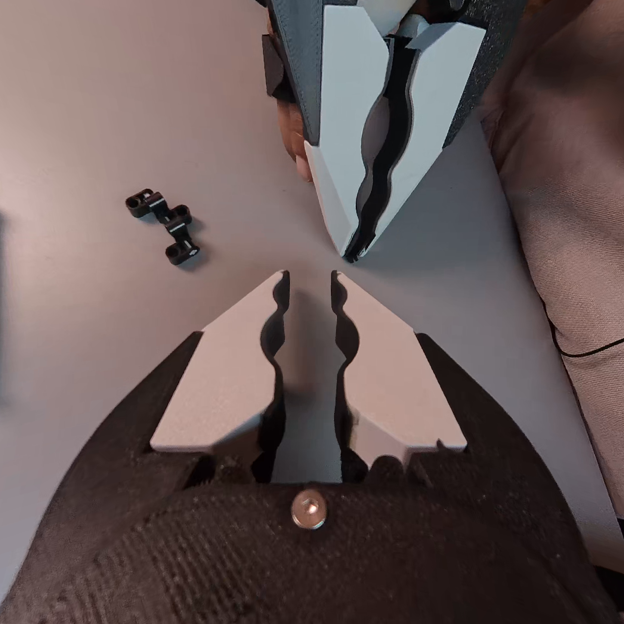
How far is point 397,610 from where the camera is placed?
41 millimetres

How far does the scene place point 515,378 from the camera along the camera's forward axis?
0.179m

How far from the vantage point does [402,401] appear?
74 millimetres

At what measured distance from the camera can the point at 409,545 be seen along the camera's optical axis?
4.7 cm

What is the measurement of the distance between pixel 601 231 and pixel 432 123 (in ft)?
0.352

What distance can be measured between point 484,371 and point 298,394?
0.110 meters

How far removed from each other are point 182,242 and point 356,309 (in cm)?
9.7

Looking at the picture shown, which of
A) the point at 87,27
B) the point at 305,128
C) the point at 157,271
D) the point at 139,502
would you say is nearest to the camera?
the point at 139,502

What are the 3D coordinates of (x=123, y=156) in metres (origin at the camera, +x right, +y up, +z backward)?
(-0.101, 0.084, -0.159)

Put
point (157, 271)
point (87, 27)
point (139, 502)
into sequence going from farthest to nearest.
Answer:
point (87, 27) > point (157, 271) > point (139, 502)

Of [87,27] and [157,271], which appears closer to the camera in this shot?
[157,271]

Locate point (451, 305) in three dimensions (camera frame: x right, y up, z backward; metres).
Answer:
(0.085, 0.004, -0.182)

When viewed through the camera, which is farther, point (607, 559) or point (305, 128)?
point (607, 559)

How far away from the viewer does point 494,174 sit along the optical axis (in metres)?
0.214

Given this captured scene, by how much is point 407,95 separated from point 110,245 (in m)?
0.149

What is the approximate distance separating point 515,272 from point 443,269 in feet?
0.177

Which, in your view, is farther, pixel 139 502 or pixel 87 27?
pixel 87 27

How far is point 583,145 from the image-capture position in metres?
0.161

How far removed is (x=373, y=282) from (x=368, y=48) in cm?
10.5

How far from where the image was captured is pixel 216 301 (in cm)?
15.3

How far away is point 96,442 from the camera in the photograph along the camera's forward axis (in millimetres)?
65

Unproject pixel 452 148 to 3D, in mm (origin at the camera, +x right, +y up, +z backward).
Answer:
(101, 117, -212)

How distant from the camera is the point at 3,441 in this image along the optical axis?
0.400ft
